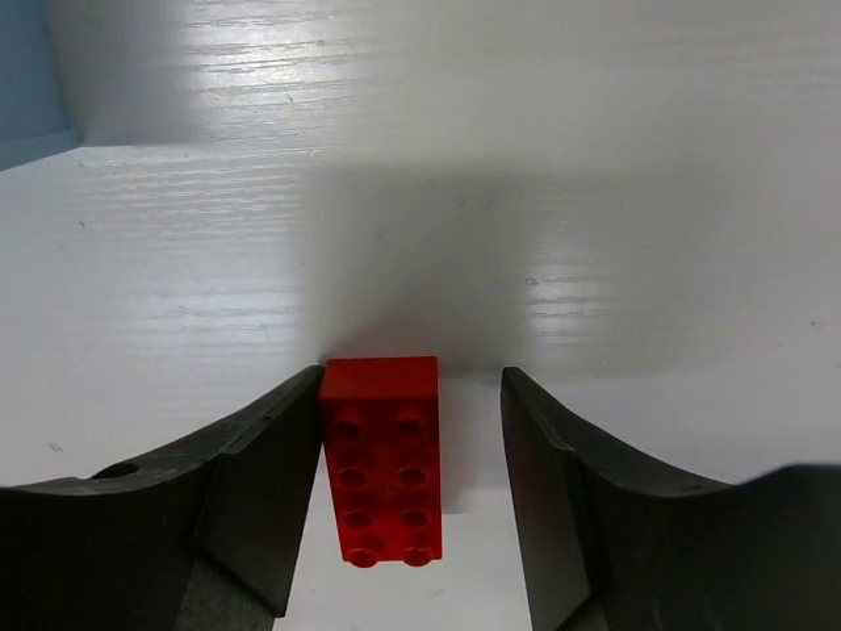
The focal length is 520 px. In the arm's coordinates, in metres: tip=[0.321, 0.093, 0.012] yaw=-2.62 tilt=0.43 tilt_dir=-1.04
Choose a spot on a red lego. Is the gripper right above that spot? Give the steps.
Red lego: pixel (377, 404)
Going straight down, the gripper lands at: (411, 378)
Gap right in the image ≈ -0.008 m
Gap up in the image ≈ 0.004 m
Image right, in the arm's axes = (cos(yaw), sin(yaw)) = (cos(-2.62), sin(-2.62)) = (-0.867, -0.498)
Image up, in the arm's axes = (-sin(yaw), cos(yaw)) = (0.498, -0.867)
Move = gap right × image right + gap up × image up = -0.008 × (-0.867, -0.498) + 0.004 × (0.498, -0.867) = (0.009, 0.001) m
Target = tip + move = (0.321, 0.093) + (0.009, 0.001) = (0.330, 0.094) m
Length of the move = √(0.009² + 0.001²) = 0.009 m
Lined up (within 0.02 m)? 0.009 < 0.02, so yes
